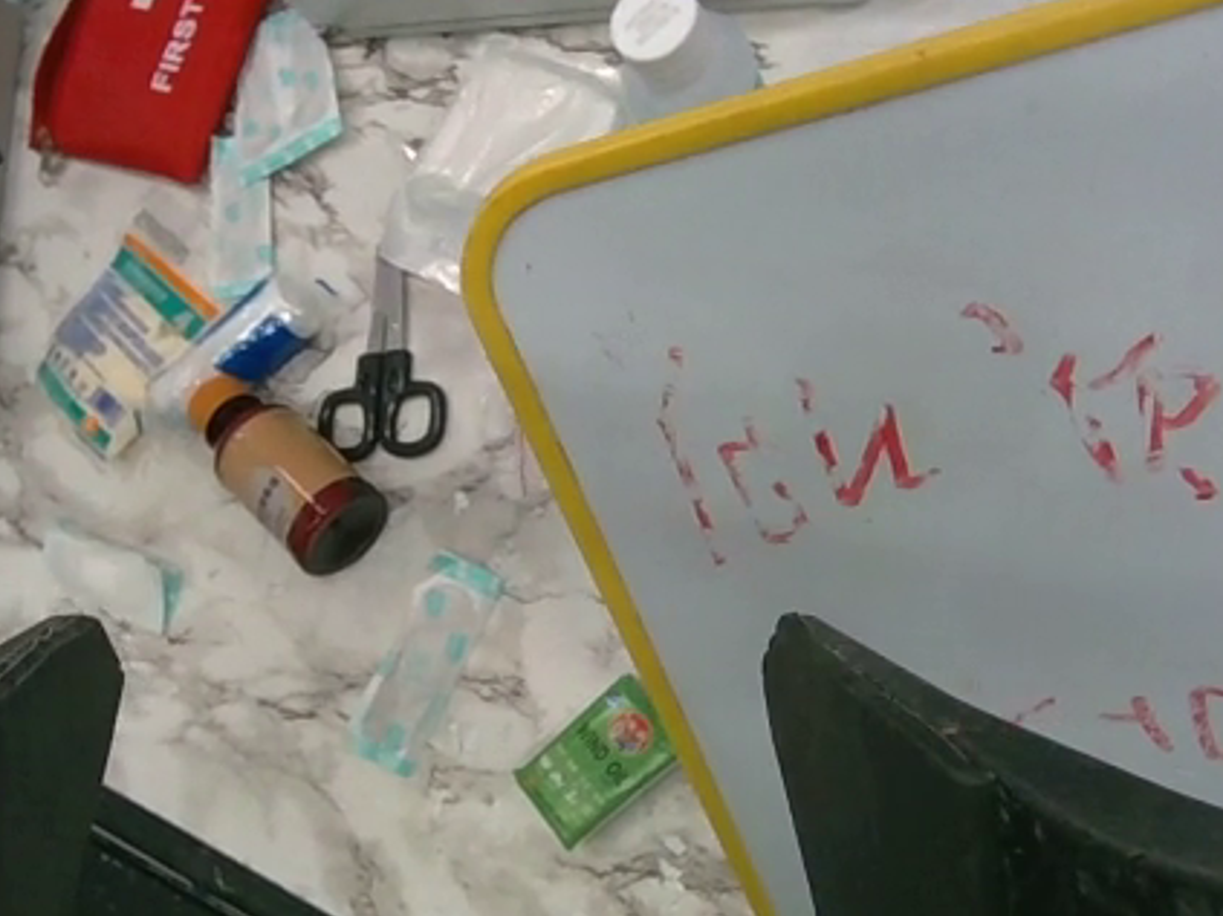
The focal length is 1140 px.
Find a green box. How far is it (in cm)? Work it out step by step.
Position in the image: (614, 755)
Endpoints: (569, 725), (631, 798)
Size in pixels = √((631 − 569)² + (798 − 725)²) = 96 px
Physical size ≈ 3.3 cm
Depth = focal length × physical size ÷ size in pixels = 1140 × 3.3 ÷ 96 = 39.2 cm
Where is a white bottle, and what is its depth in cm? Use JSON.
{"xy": [689, 56], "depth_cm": 35.6}
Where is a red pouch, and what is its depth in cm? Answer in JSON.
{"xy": [151, 41], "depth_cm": 57.2}
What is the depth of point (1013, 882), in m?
0.080
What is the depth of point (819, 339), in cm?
20.4
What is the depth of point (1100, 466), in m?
0.208
